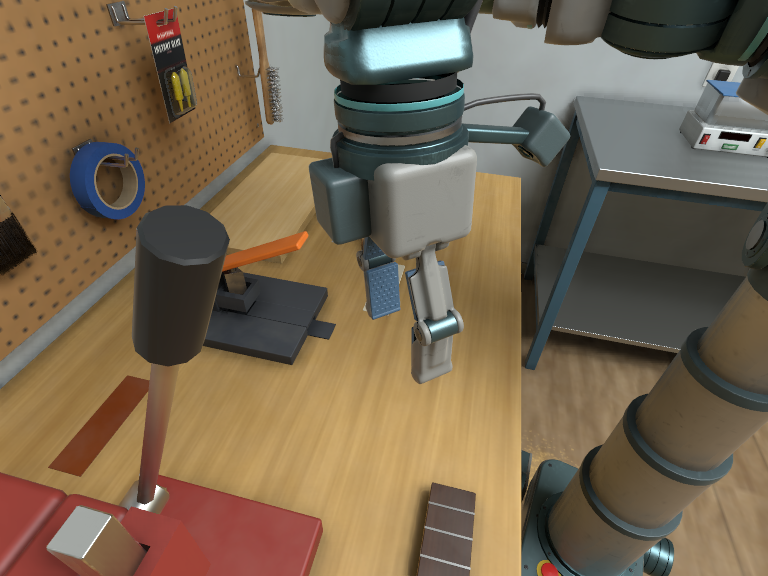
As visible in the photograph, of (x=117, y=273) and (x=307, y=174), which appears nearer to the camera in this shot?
(x=117, y=273)

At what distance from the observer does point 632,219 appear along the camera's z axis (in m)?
1.929

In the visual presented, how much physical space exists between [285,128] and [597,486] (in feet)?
3.951

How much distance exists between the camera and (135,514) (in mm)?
270

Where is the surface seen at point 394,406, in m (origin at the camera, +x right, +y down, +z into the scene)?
(0.014, 0.162, 0.591)

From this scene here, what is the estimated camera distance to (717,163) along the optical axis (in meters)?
1.230

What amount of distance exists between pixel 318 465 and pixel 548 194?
1759 mm

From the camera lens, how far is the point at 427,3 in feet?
0.561

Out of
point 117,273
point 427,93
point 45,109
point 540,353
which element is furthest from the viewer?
point 540,353

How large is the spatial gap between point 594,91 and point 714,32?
151.1cm

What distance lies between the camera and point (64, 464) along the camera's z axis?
51.5 cm

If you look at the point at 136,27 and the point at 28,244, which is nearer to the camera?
the point at 28,244

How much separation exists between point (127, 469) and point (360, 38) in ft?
1.800

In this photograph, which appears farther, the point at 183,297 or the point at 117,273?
the point at 117,273

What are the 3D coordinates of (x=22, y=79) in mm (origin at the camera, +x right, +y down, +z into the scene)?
(-443, -256, 531)

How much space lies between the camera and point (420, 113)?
0.188 meters

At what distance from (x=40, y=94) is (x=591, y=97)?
172.1 cm

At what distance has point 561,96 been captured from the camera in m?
1.686

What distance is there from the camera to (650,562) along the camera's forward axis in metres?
0.954

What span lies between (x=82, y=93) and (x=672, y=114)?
5.745ft

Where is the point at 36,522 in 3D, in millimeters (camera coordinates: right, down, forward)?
(-214, 144, 267)

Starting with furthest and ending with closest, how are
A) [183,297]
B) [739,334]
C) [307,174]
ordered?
[307,174], [739,334], [183,297]

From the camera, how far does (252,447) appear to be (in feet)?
1.771
